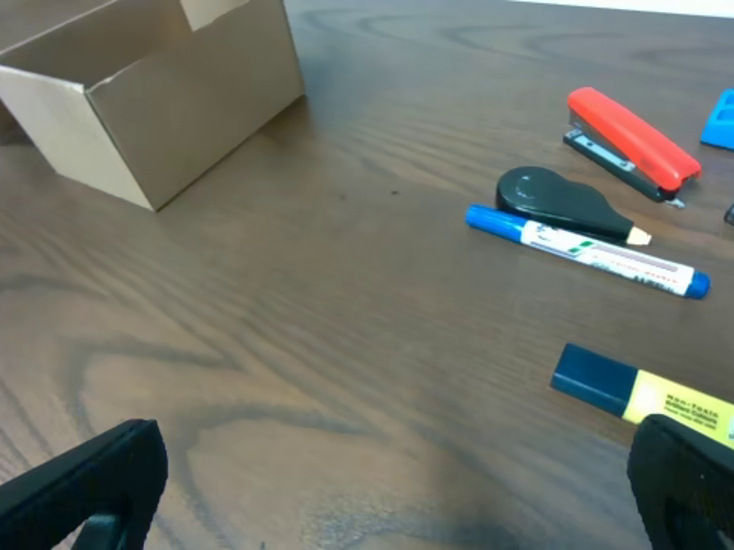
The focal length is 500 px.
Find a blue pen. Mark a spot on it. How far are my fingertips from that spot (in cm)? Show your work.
Where the fingertips would meet: pixel (390, 454), depth ~ 9.5 cm
Blue pen: pixel (669, 275), depth ~ 26.3 cm
Forward = object depth - fingertip depth = 26.3 - 9.5 = 16.8 cm
Right of the fingertips ~ 14.8 cm
Down from the fingertips ~ -3.3 cm
Straight-line distance = sqrt(forward**2 + right**2 + down**2) = sqrt(16.8**2 + 14.8**2 + (-3.3)**2) = 22.6 cm
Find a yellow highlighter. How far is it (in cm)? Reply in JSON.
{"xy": [618, 388], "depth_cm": 21.9}
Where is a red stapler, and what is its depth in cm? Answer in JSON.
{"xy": [615, 138], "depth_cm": 32.5}
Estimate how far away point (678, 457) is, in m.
0.079
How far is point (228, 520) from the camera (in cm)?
21.7
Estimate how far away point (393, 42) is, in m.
0.536
